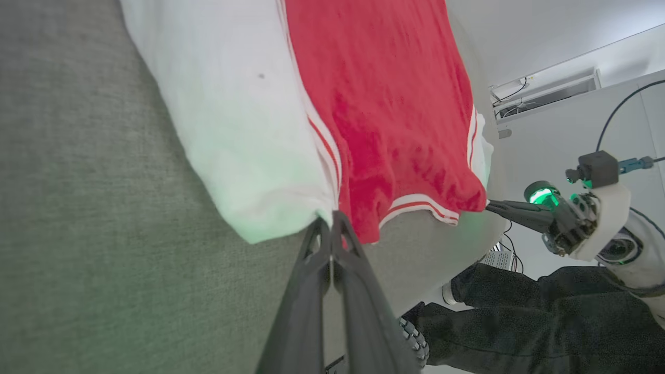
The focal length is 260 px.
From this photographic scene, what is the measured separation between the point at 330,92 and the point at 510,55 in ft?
3.911

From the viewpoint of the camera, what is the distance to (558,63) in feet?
3.505

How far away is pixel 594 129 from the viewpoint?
102.9 cm

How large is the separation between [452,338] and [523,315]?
141mm

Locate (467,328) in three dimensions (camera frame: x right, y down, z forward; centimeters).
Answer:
(27.5, 30.0, 50.0)

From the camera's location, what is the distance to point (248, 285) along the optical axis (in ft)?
0.451

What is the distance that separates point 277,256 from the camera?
149 millimetres

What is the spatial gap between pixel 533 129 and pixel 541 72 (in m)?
0.264

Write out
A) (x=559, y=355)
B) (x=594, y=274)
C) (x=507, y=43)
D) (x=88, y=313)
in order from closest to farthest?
(x=88, y=313), (x=559, y=355), (x=594, y=274), (x=507, y=43)

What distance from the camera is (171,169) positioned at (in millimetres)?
116

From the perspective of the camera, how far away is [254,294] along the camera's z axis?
5.50 inches

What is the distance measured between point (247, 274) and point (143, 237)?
0.053 meters

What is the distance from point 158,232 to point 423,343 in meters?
0.529

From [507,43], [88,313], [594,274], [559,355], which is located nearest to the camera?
[88,313]

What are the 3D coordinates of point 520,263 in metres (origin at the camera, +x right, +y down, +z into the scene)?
(0.773, 0.347, 1.018)

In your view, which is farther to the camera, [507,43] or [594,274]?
[507,43]

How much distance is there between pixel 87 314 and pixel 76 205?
42 mm

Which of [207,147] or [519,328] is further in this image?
[519,328]

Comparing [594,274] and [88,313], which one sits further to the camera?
[594,274]

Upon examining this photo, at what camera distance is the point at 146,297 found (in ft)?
0.350

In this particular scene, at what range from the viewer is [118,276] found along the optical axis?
3.95 inches

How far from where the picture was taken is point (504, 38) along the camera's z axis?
912mm

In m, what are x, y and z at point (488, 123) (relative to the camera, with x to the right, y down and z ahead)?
(0.294, -0.102, 0.471)
